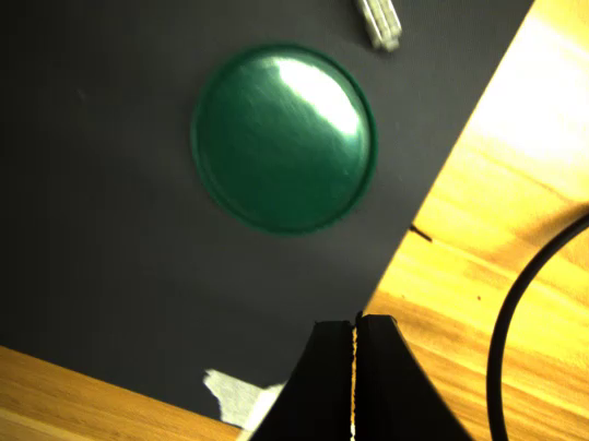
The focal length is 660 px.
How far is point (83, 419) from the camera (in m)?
0.32
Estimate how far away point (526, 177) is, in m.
0.30
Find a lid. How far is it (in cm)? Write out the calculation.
Position in the image: (283, 138)
Edges: (210, 82), (361, 196)
Apparent size = √((361 - 210)² + (196 - 82)²) = 189 px
True size ≈ 8.0 cm
Distance = focal length · true size / apparent size = 660 · 8.0 / 189 = 27.9 cm
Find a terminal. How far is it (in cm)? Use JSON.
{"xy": [379, 21], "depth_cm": 26.7}
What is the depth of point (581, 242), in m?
0.31
